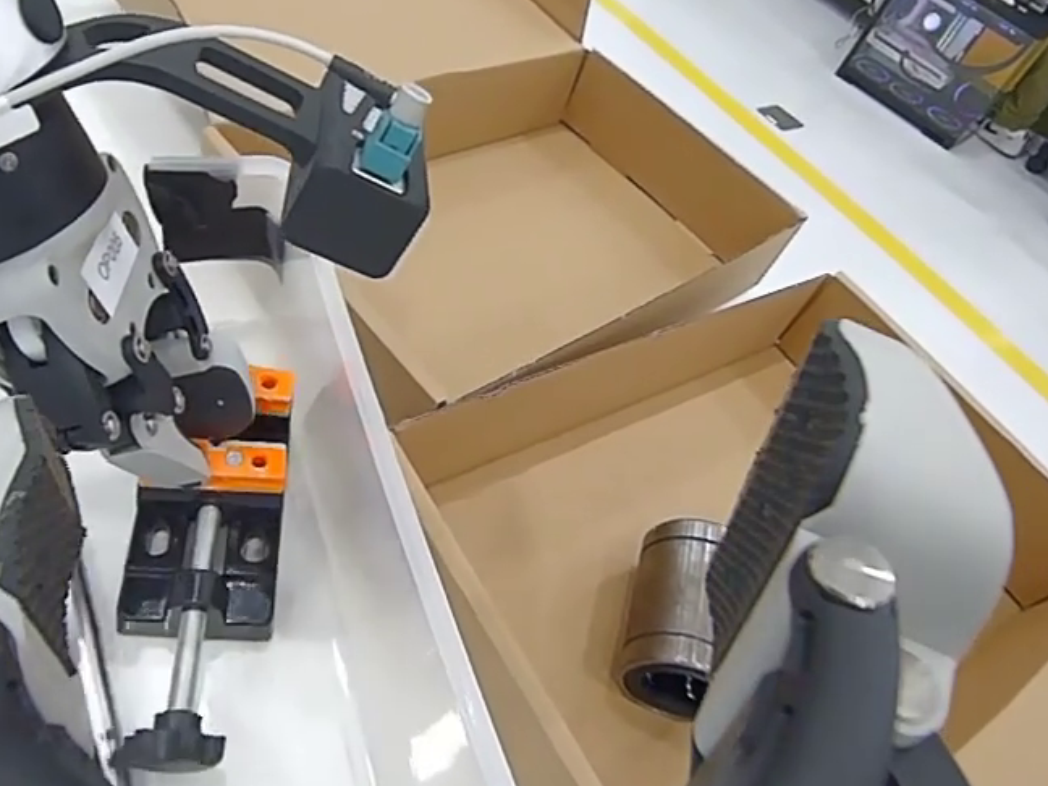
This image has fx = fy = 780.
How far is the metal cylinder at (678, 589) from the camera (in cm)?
33.0
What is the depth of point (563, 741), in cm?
25.3
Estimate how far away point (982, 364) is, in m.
1.86
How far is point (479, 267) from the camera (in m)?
0.49
